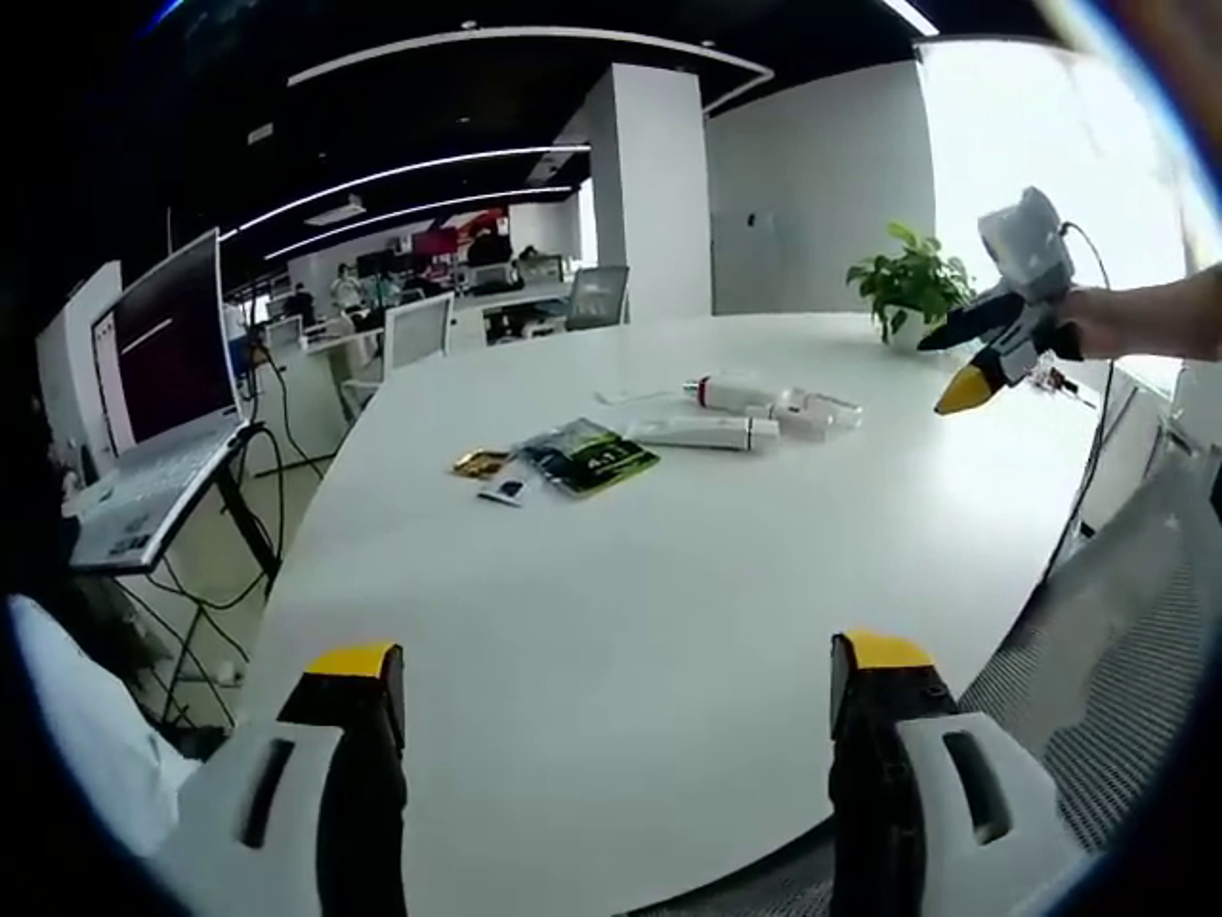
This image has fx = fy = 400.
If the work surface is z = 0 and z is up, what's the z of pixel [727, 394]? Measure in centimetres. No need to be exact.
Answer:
Approx. 3 centimeters.
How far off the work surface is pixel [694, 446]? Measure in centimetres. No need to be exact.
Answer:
Approx. 0 centimeters.
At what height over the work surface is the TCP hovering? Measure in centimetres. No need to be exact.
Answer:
Approx. 12 centimeters.
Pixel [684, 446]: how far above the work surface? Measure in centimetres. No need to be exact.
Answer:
Approx. 0 centimeters.
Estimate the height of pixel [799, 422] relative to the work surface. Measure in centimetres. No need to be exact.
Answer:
Approx. 2 centimeters.
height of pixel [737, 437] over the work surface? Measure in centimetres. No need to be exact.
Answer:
Approx. 2 centimeters.
